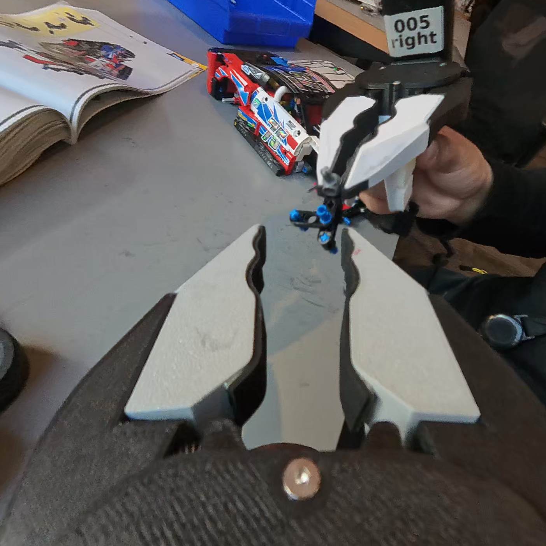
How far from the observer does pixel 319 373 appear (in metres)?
0.216

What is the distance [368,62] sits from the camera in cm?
70.1

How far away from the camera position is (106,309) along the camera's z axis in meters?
0.209

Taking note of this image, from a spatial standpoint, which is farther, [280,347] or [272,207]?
[272,207]

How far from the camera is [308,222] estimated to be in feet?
0.509

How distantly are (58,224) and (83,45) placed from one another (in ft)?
0.982

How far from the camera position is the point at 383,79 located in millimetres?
206

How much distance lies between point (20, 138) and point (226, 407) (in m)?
0.269

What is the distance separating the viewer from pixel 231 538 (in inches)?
1.82

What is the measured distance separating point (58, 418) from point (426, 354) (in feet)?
0.260

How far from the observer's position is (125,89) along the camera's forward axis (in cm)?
31.9

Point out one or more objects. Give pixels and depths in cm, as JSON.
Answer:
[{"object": "small black-and-blue assembly", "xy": [321, 221], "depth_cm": 14.4}, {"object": "model", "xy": [266, 112], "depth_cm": 34.2}]

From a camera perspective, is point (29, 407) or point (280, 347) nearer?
point (29, 407)

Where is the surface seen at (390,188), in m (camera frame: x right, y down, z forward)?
(0.073, -0.052, 0.182)

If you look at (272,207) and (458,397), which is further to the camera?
(272,207)

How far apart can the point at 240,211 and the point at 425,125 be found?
0.177 metres

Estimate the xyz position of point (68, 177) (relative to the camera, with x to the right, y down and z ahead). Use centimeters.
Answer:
(-16.0, -7.7, 26.7)

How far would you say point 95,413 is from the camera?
0.224ft
